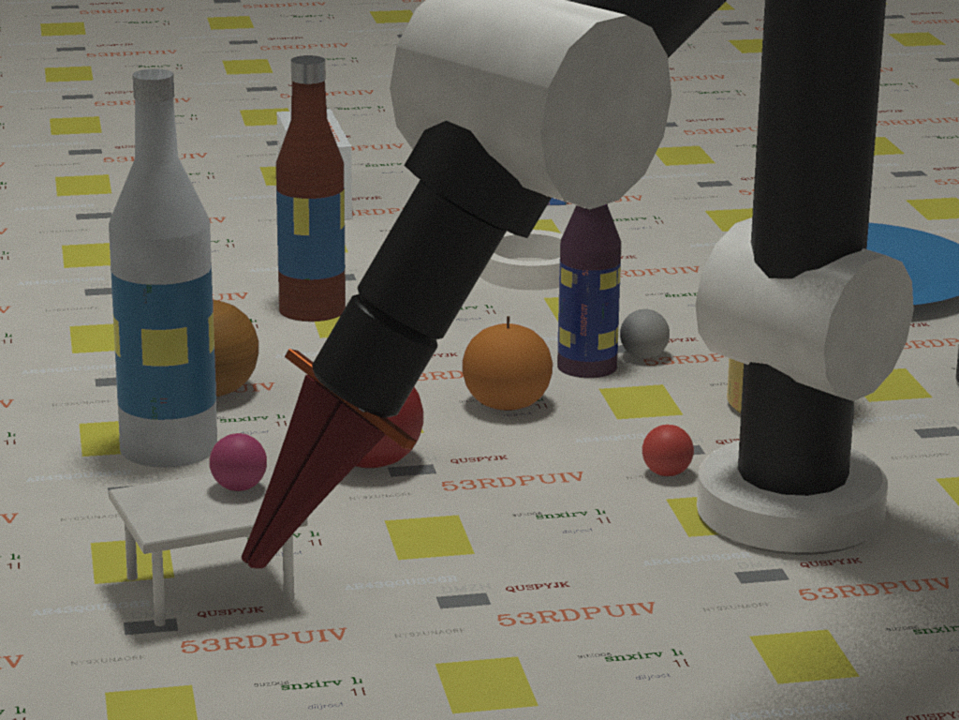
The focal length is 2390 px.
The estimated distance from pixel 922,264 to the ball at pixel 238,461 is 0.88 metres.
The z-distance from the camera to the ball at pixel 238,461 is 1.63 metres.
In camera coordinates, the bottle at pixel 162,294 has a depth of 1.79 metres.
Looking through the camera, pixel 202,338 is about 1.82 metres away.
Weighing pixel 629,614 against pixel 598,354 for camera distance, the nearer is pixel 629,614.
